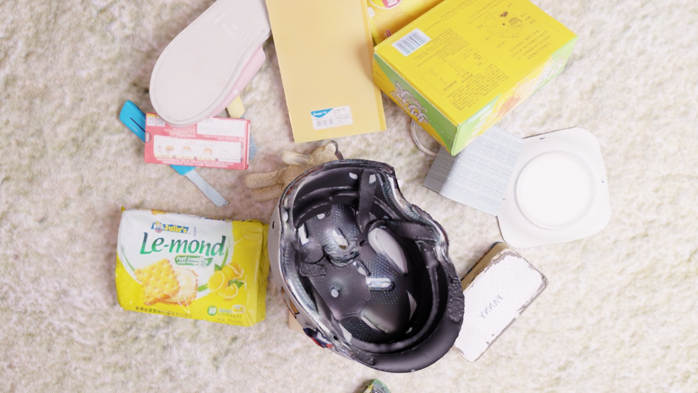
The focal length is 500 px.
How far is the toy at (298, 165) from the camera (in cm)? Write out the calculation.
Opposite edges: (251, 194), (337, 142)
Real span parallel to the image plane ≈ 14.9 cm
Span in the image = √((337 - 251)² + (194 - 142)²) = 100 px
Depth = focal length × real span / span in the image = 500 × 14.9 / 100 = 74.5 cm
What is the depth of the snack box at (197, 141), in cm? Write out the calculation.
Opposite edges: (145, 138), (249, 144)
Real span parallel to the image plane ≈ 15.6 cm
Span in the image = √((249 - 145)² + (144 - 138)²) = 104 px
Depth = focal length × real span / span in the image = 500 × 15.6 / 104 = 75.0 cm
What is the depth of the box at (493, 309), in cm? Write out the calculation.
Opposite edges: (531, 264), (452, 347)
Real span parallel to the image plane ≈ 16.8 cm
Span in the image = √((531 - 452)² + (347 - 264)²) = 115 px
Depth = focal length × real span / span in the image = 500 × 16.8 / 115 = 73.0 cm
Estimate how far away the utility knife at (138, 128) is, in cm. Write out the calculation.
Opposite edges: (122, 107), (226, 204)
Real span parallel to the image plane ≈ 22.0 cm
Span in the image = √((226 - 122)² + (204 - 107)²) = 142 px
Depth = focal length × real span / span in the image = 500 × 22.0 / 142 = 77.5 cm
